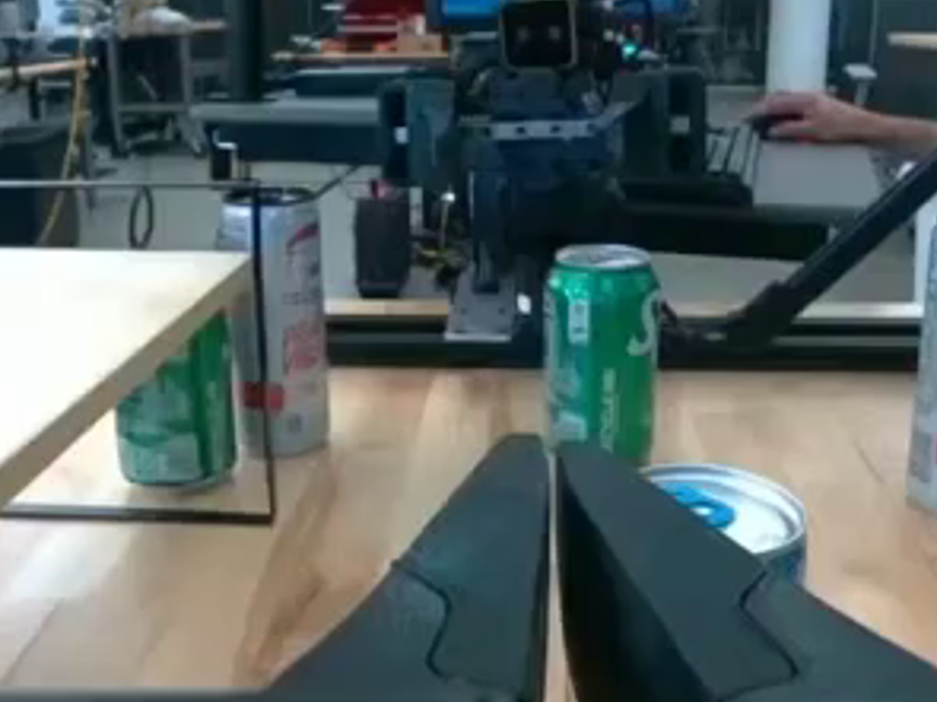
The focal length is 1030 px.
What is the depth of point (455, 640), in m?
0.064
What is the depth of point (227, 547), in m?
0.523
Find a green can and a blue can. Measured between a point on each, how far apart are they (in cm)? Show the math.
Green can: at (598, 287), depth ≈ 56.8 cm
Blue can: at (735, 497), depth ≈ 27.8 cm
Offset in the image plane ≈ 6.1 cm
Depth offset = 56.8 - 27.8 = 29.0 cm
Distance = sqrt(offset in the image plane^2 + depth offset^2) = sqrt(6.1^2 + 29.0^2) = 29.6 cm
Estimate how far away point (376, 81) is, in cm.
130.9
